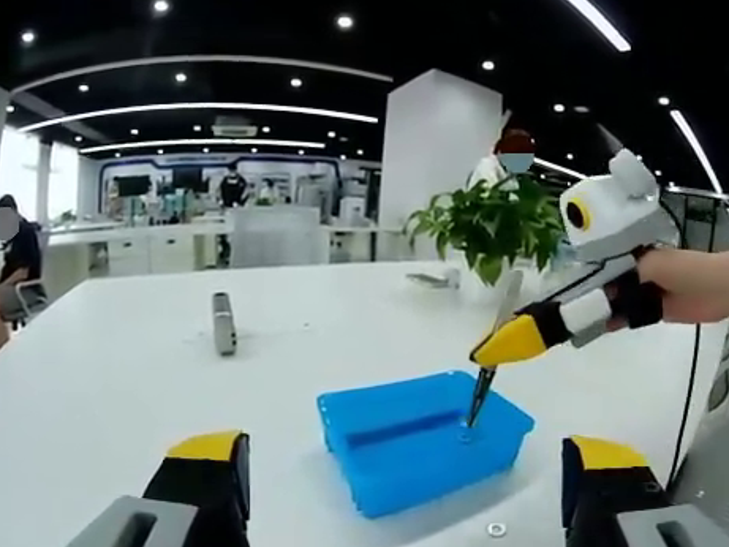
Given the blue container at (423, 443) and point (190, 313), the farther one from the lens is point (190, 313).
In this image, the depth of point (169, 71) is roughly 3.02m.
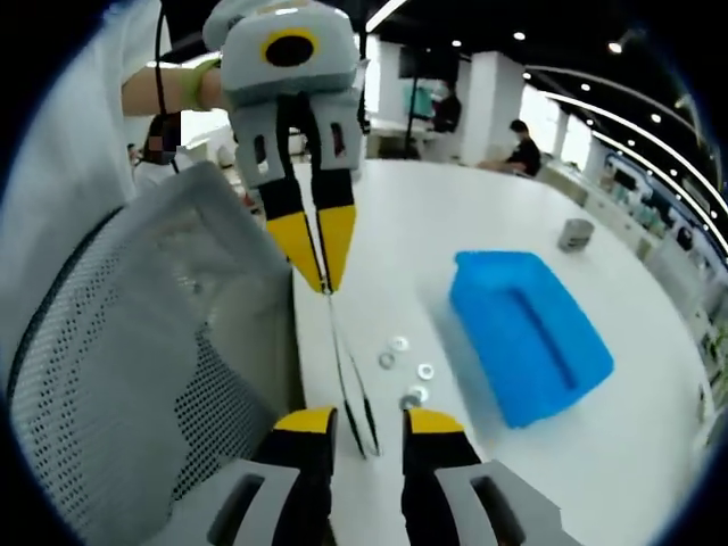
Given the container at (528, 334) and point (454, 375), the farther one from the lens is the container at (528, 334).
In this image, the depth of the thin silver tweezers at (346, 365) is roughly 0.19m.
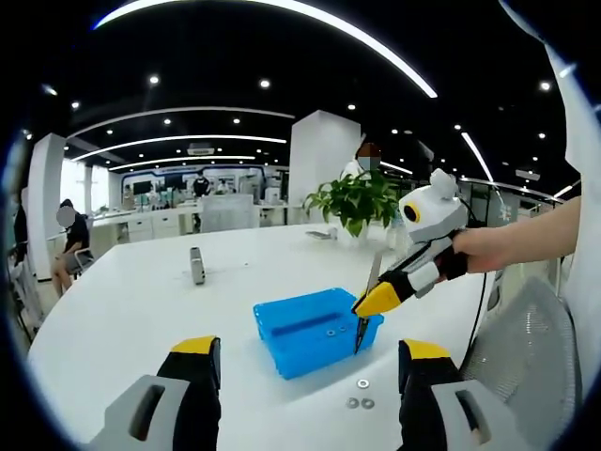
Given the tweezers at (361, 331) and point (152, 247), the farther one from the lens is point (152, 247).
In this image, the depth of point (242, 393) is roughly 0.18m.
